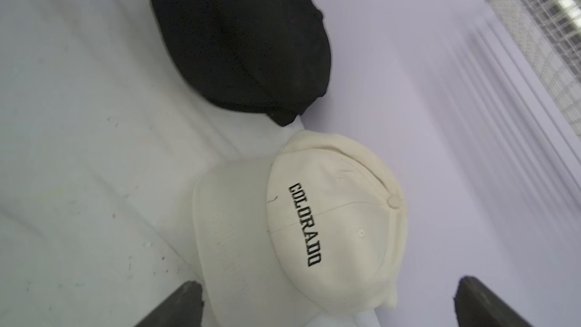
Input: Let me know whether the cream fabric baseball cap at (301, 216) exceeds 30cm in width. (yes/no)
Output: no
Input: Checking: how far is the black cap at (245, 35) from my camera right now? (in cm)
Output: 33.8cm
